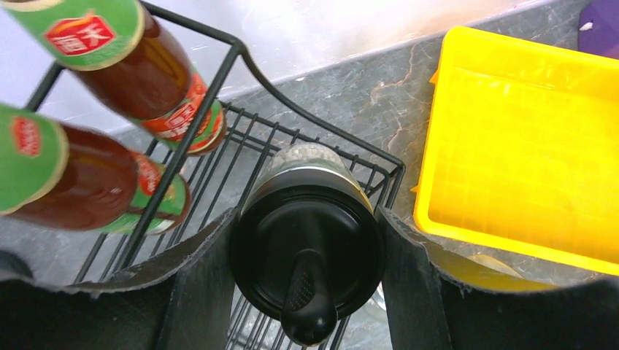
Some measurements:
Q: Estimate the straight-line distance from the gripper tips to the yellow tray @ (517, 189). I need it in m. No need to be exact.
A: ~0.35 m
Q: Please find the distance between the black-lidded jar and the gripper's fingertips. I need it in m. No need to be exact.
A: ~0.03 m
